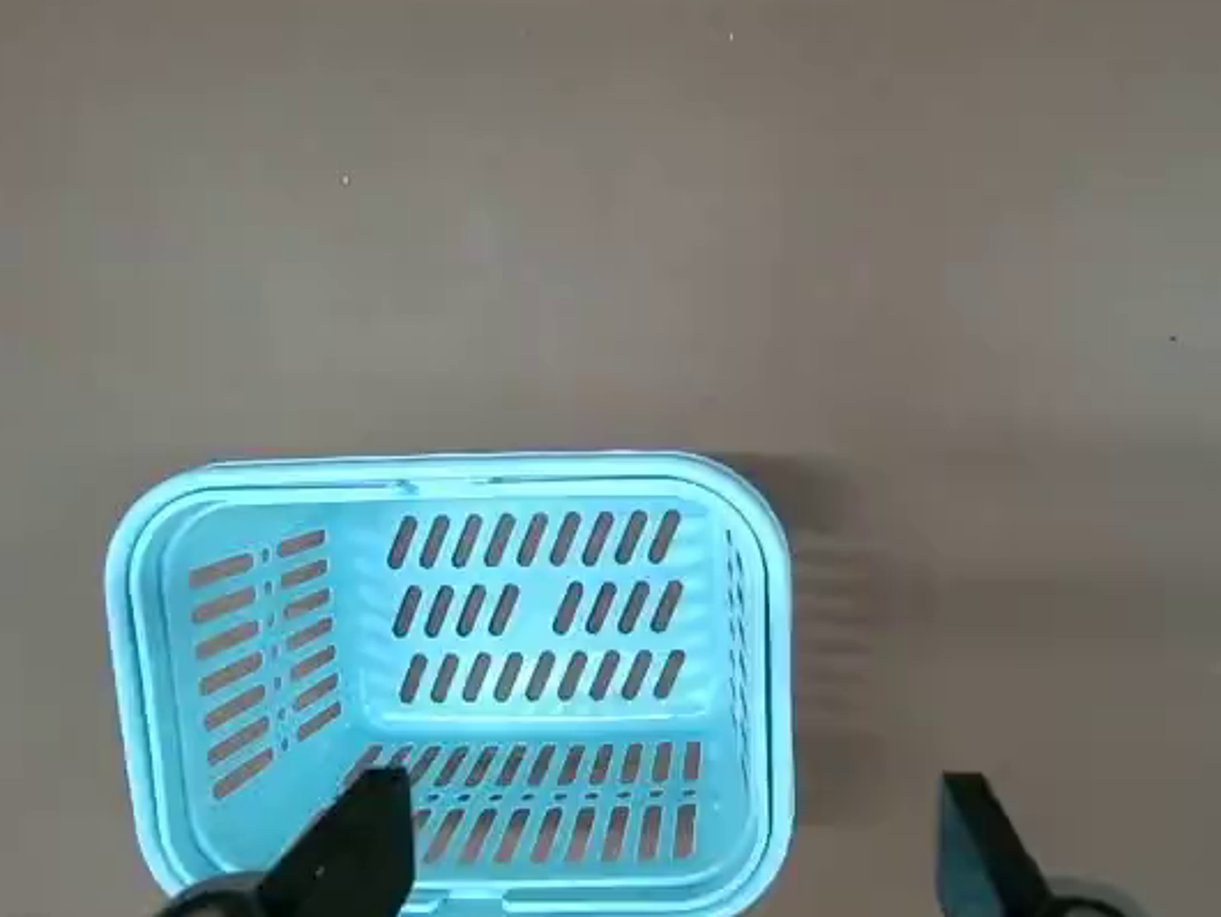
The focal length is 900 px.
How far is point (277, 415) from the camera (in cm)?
58.6
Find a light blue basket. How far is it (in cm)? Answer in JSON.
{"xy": [551, 634], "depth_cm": 60.2}
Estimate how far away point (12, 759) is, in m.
0.624
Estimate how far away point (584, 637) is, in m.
0.601
